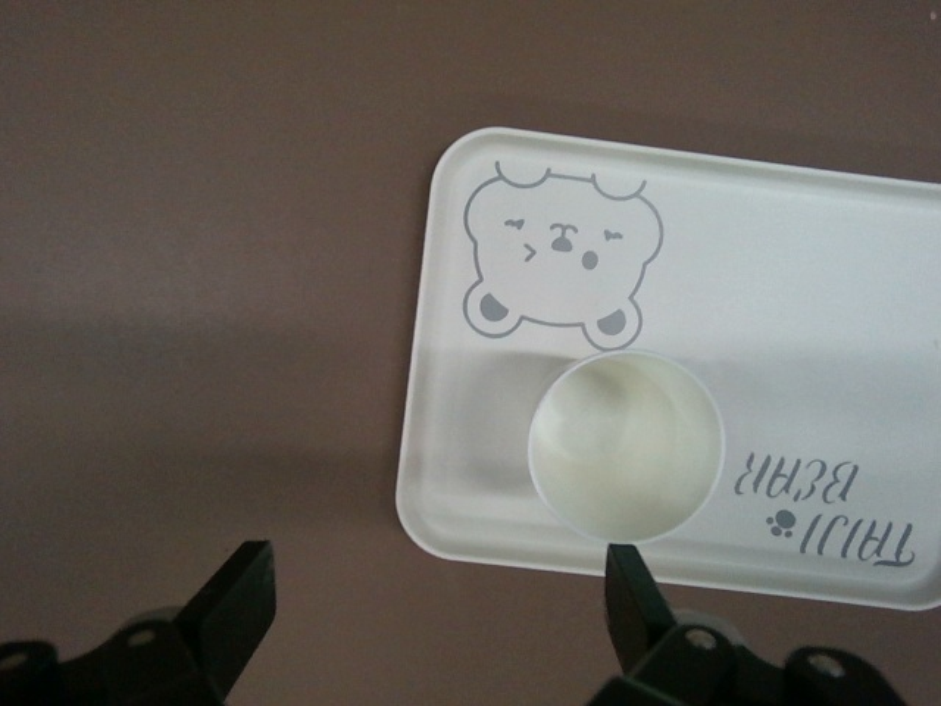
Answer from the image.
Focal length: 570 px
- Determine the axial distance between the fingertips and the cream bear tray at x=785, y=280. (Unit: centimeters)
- 14.3 centimeters from the fingertips.
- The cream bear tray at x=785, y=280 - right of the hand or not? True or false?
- True
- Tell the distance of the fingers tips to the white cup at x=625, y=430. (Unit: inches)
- approx 6.6 inches
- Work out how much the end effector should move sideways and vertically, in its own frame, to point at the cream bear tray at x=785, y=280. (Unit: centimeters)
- Go 17.4 centimeters right and 9.2 centimeters up.
